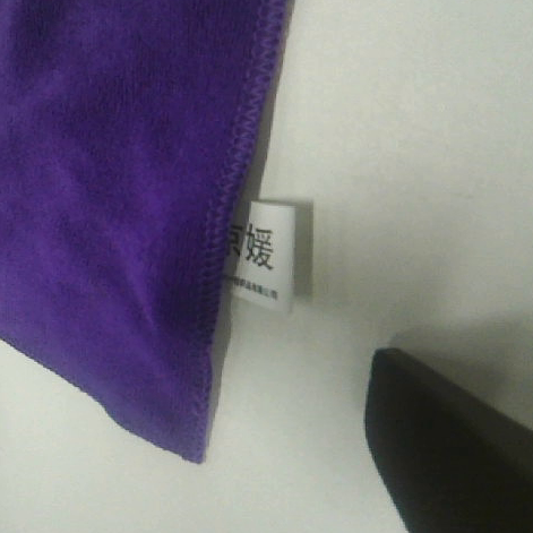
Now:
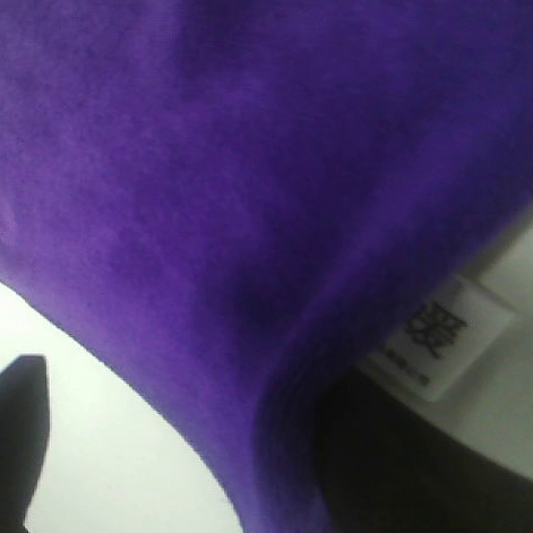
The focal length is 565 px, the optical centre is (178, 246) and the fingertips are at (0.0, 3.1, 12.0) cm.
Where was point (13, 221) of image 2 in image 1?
out of view
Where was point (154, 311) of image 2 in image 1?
[12, 265]
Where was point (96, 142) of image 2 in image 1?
out of view
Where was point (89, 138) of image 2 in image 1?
out of view
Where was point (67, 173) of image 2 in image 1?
out of view
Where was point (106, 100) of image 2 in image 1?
out of view
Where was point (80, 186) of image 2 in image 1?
out of view
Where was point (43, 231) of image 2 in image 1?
out of view
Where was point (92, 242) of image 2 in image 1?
out of view
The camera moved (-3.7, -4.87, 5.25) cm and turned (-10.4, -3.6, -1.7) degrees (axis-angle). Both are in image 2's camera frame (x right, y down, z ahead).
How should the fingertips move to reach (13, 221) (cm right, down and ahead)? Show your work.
In image 1: out of view, so can't triangulate
Depth ≈ 16.8 cm
Right of the camera = (x - centre x) · depth / focal length = (13 - 178) · 16.8 / 565 = -4.9 cm
Down from the camera = (y - centre y) · depth / focal length = (221 - 246) · 16.8 / 565 = -0.7 cm
From the fingertips = (right, down, depth) - fingertips = (-4.9, -0.7, 16.8) - (0.0, 3.1, 12.0) = (-4.9, -3.8, 4.8) cm
Between the fingers? no
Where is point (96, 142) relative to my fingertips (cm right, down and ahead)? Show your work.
In image 1: out of view, so can't triangulate
Depth ≈ 13.1 cm
Right of the camera = (x - centre x) · depth / focal length = (96 - 178) · 13.1 / 565 = -1.9 cm
Down from the camera = (y - centre y) · depth / focal length = (142 - 246) · 13.1 / 565 = -2.4 cm
From the fingertips = (right, down, depth) - fingertips = (-1.9, -2.4, 13.1) - (0.0, 3.1, 12.0) = (-1.9, -5.5, 1.1) cm
Between the fingers? no
